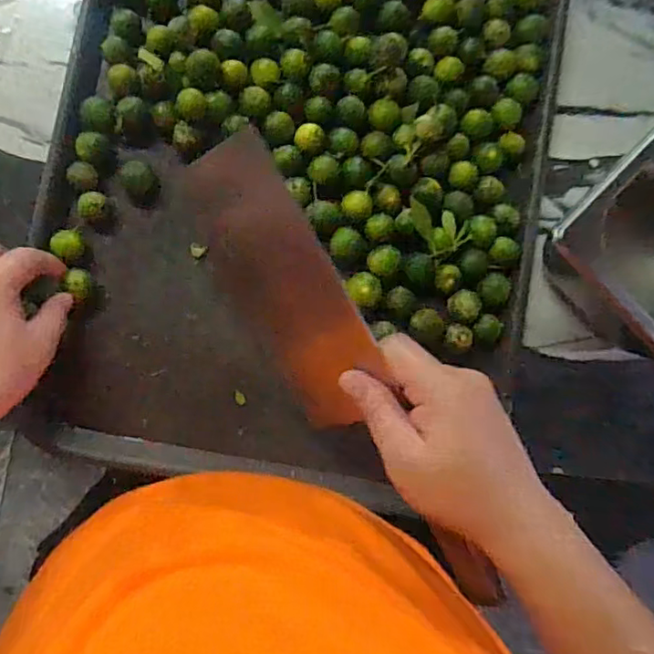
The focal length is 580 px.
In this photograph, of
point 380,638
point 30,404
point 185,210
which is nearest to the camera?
point 380,638

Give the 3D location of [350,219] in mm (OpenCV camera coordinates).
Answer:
(15, -77, 403)

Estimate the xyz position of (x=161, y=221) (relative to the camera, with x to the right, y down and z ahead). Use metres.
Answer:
(-0.118, -0.076, 0.395)

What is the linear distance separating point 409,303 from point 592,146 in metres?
0.20

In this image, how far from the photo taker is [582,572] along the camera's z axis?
305mm

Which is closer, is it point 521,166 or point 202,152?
point 202,152

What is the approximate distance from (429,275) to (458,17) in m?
0.19

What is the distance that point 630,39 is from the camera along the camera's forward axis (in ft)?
1.53

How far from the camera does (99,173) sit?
0.38m

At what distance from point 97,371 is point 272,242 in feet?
0.49

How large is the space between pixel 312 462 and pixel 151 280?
0.17 meters

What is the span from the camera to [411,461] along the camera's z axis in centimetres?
30.0

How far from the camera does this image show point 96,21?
369 mm

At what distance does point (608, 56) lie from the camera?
464 millimetres

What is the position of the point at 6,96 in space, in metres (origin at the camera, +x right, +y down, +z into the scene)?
(-0.228, -0.164, 0.374)

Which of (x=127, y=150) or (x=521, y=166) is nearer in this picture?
(x=127, y=150)

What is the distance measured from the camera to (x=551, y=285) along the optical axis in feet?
1.48

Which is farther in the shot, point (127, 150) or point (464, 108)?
point (464, 108)

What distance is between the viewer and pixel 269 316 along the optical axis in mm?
411

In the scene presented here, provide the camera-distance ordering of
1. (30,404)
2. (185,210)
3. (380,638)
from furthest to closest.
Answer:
(185,210), (30,404), (380,638)

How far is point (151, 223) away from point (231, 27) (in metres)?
0.15

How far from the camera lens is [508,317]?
0.43 m

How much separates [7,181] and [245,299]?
0.19m
